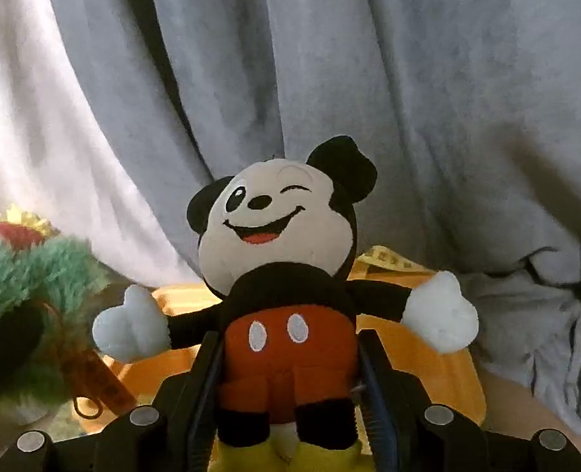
the mouse plush @ x=284, y=296 camera range (millimetres): 113
camera range to pixel x=300, y=465 (millimetres): 87
closer: pixel x=552, y=198 or pixel x=126, y=234: pixel x=552, y=198
camera range to pixel x=445, y=278 (millimetres): 117
pixel x=258, y=330 depth (millimetres): 106
depth reading for pixel x=562, y=106 (millimetres): 226
depth reading for pixel x=175, y=26 (millimetres): 311
range pixel x=175, y=26 to pixel x=552, y=198 (millimetres): 371
